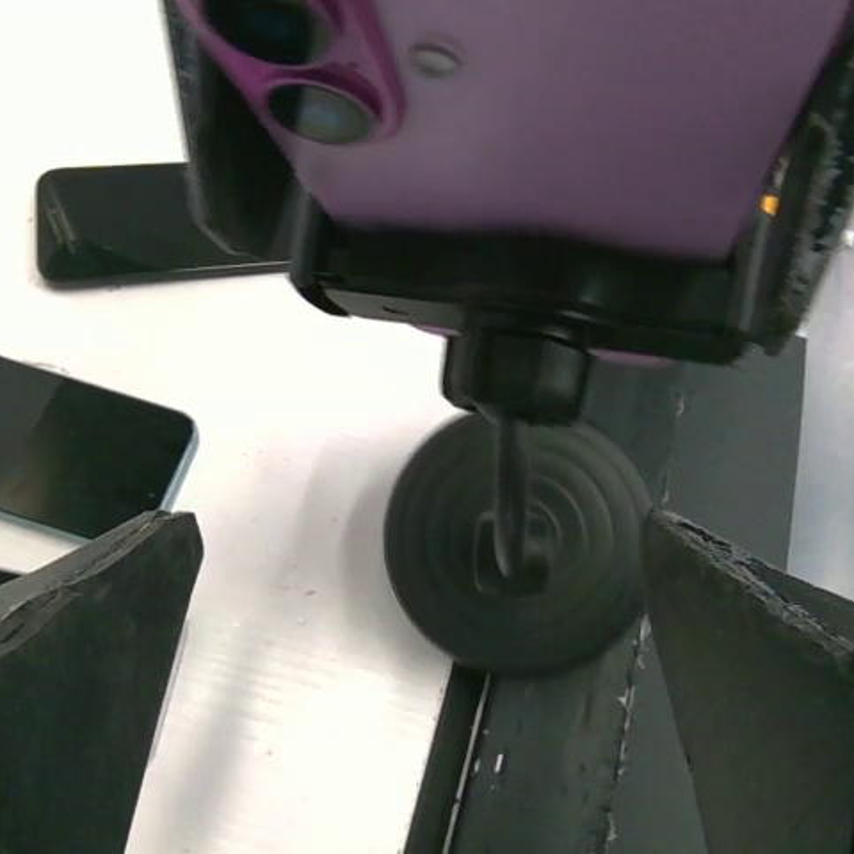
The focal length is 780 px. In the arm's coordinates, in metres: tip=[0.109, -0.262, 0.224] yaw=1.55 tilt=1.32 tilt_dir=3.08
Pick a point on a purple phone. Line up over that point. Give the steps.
Purple phone: at (580, 120)
Where the gripper would land: (352, 679)
Offset right in the image ≈ 0.010 m
Offset up in the image ≈ 0.027 m
Image right, in the arm's axes = (cos(yaw), sin(yaw)) = (cos(1.55), sin(1.55)) = (0.021, 1.000)
Image up, in the arm's axes = (-sin(yaw), cos(yaw)) = (-1.000, 0.021)
Move = offset right × image right + offset up × image up = 0.010 × (0.021, 1.000) + 0.027 × (-1.000, 0.021) = (-0.027, 0.011) m
Goal = tip + move = (0.109, -0.262) + (-0.027, 0.011) = (0.082, -0.251) m
Length of the move = √((-0.027)² + 0.011²) = 0.029 m
Lined up before the move (within 0.02 m)? 0.029 ≥ 0.02, so no
